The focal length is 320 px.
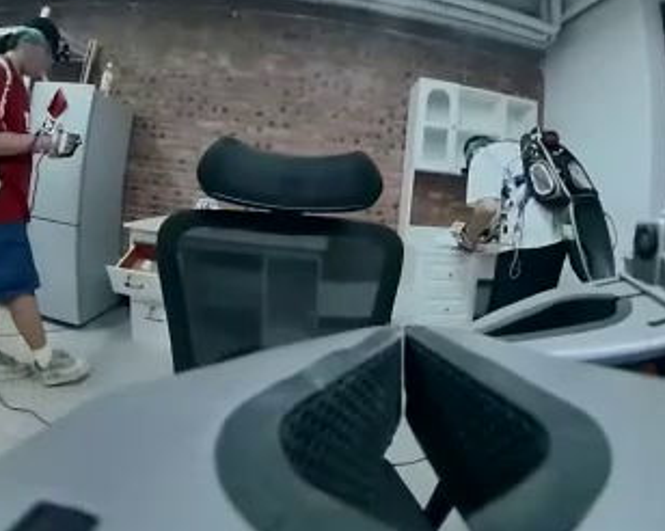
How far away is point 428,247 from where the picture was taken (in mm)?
1857

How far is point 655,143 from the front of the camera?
127.6 centimetres

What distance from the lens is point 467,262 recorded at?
6.154ft

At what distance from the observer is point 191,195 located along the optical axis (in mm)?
2374

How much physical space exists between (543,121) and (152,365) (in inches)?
133.58

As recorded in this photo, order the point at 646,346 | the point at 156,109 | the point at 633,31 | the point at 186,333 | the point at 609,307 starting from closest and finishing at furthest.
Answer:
1. the point at 646,346
2. the point at 609,307
3. the point at 186,333
4. the point at 633,31
5. the point at 156,109

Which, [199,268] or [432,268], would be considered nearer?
[199,268]

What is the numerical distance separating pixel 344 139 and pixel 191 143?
1.16 metres

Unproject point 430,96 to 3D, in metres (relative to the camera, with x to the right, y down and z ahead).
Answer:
(0.664, -1.162, 1.967)

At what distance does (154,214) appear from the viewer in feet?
7.88

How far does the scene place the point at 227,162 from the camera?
60.4 centimetres

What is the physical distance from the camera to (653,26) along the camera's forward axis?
42.48 inches

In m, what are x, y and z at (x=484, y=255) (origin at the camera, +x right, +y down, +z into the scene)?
(0.918, -0.028, 1.870)

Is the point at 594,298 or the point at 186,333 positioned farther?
the point at 186,333

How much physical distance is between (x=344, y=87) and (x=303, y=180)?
6.291 ft

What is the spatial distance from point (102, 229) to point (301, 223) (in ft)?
6.76

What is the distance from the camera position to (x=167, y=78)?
85.00 inches

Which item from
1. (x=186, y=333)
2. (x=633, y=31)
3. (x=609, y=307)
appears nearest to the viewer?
(x=609, y=307)

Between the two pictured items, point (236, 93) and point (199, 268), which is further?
point (236, 93)

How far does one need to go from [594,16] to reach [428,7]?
4.390 ft

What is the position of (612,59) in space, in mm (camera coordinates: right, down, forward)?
(1916, -1325, 1408)

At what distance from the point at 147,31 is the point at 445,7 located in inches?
93.53

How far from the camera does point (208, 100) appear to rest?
2.21m
